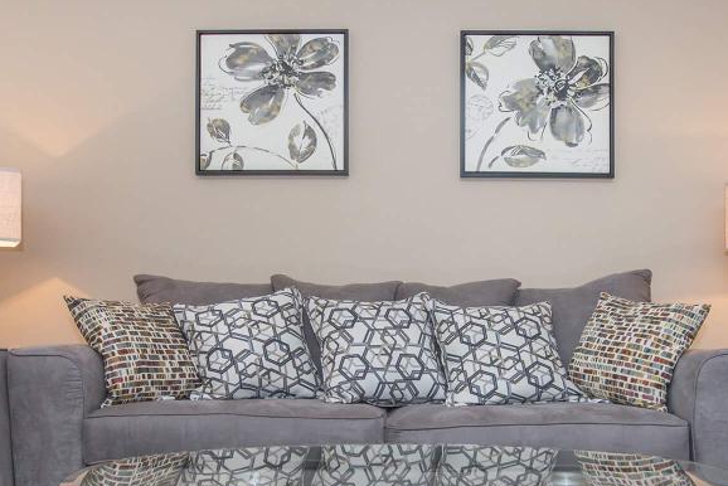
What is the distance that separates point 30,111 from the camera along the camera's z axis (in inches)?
137

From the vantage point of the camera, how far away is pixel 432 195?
341cm

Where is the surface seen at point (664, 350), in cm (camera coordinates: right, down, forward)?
(90, 33, 243)

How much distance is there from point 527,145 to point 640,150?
1.54 feet

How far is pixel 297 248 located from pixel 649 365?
1526mm

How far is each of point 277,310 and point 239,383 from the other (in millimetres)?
319

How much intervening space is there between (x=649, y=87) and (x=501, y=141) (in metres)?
0.65

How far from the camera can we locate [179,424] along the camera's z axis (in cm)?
226

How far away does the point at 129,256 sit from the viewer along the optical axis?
3399mm

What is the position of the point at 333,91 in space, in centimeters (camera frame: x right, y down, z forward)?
(-13, -61, 346)

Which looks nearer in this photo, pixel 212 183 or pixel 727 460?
pixel 727 460

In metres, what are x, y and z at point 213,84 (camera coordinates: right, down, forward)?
(-0.62, -0.64, 3.47)

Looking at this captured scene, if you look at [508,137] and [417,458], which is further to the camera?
[508,137]

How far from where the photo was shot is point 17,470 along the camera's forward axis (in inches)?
88.7

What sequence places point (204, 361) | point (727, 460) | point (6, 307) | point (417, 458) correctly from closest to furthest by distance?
point (417, 458)
point (727, 460)
point (204, 361)
point (6, 307)

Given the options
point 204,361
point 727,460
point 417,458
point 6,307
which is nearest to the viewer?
point 417,458

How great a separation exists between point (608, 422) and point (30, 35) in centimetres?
278

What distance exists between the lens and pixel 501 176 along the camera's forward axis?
134 inches

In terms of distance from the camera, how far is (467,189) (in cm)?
341

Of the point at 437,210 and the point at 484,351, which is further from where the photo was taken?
the point at 437,210

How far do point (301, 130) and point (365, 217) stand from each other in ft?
1.45

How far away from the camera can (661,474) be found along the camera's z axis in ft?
4.73

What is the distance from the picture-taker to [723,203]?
11.1 ft
